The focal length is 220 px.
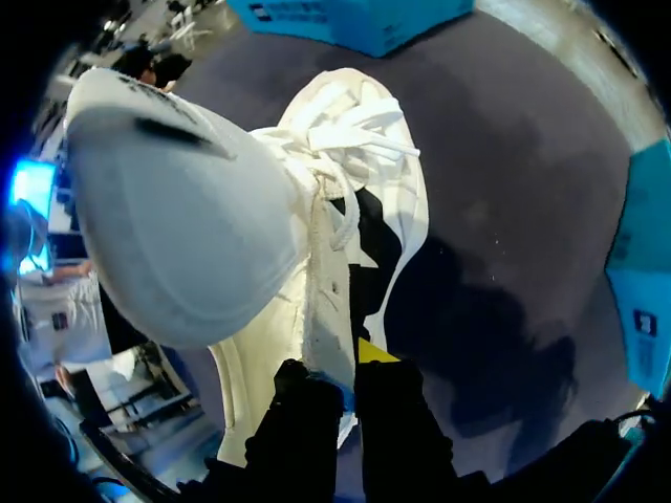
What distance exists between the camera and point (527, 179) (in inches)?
6.78

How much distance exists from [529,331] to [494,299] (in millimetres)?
68

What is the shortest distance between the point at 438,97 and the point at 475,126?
2.13 inches

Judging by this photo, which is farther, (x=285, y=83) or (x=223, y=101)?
(x=223, y=101)

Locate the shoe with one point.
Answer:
(368, 179)

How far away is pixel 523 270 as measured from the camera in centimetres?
17.7

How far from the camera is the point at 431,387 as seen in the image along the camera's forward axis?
0.20 metres

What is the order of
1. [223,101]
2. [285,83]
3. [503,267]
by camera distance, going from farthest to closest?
[223,101] > [285,83] > [503,267]

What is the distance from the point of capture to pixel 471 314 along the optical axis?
0.626 ft

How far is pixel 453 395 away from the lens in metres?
0.19

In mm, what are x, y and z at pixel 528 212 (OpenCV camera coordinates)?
(189, -48, 174)

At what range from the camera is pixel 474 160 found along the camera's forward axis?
0.19 meters

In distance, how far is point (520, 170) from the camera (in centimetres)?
17.4

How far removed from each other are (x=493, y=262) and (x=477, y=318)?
2.27 inches

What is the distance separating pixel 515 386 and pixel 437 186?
0.25 m

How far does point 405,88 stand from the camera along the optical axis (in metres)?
0.20

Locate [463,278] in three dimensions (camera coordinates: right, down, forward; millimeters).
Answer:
(110, 20, 193)
